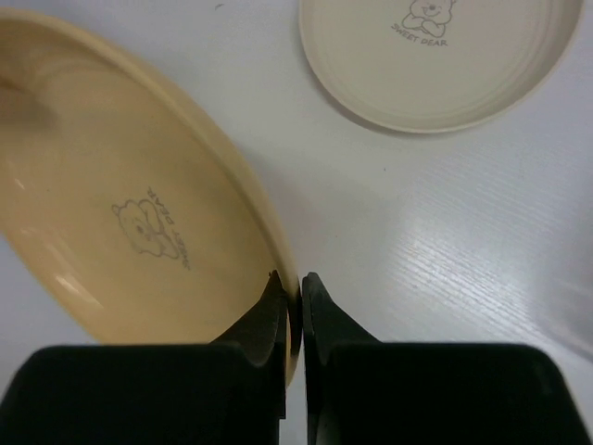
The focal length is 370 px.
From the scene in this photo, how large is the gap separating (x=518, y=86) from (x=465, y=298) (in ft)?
0.532

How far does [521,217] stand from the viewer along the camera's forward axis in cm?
26.6

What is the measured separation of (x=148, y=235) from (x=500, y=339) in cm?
25.0

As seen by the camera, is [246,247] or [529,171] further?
[529,171]

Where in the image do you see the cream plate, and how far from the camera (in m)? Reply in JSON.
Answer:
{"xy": [435, 56], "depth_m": 0.279}

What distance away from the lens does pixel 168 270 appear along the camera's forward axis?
181 mm

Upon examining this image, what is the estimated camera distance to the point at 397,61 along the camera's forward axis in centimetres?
28.5

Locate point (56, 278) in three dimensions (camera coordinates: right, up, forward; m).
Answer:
(-0.138, -0.029, 0.201)

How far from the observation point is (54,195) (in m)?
0.188

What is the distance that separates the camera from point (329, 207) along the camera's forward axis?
0.293 m

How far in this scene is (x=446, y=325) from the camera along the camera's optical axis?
273 millimetres

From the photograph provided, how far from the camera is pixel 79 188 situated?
0.182 meters

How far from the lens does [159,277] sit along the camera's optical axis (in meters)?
0.186

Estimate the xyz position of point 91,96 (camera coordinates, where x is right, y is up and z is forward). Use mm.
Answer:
(-90, 55, 153)

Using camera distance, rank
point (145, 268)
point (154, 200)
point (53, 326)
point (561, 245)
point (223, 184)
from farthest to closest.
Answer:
point (53, 326) → point (561, 245) → point (145, 268) → point (154, 200) → point (223, 184)

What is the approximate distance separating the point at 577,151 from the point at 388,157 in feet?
0.438

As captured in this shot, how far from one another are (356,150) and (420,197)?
62 millimetres

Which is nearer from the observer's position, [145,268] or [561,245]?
[145,268]
